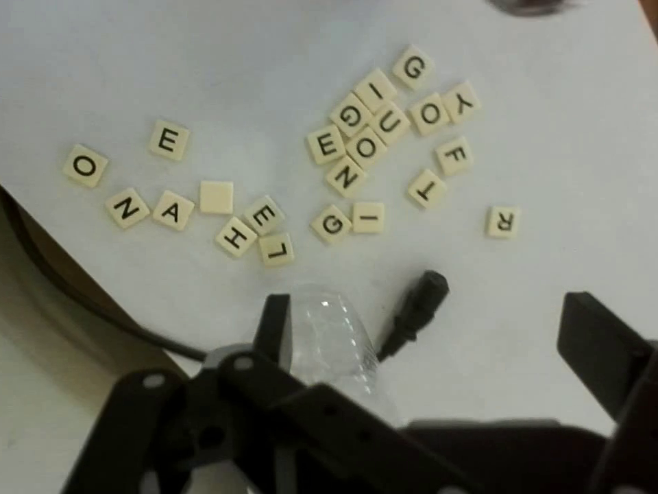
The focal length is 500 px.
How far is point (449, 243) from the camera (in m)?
0.322
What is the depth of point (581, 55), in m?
0.299
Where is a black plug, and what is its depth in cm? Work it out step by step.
Location: (423, 299)
Edges: (389, 356), (439, 273)
Size in the image = √((439 - 389)² + (356 - 273)²) = 97 px
Actual size ≈ 6.6 cm
Depth = focal length × actual size / size in the image = 500 × 6.6 / 97 = 34.0 cm
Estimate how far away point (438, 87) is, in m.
0.292
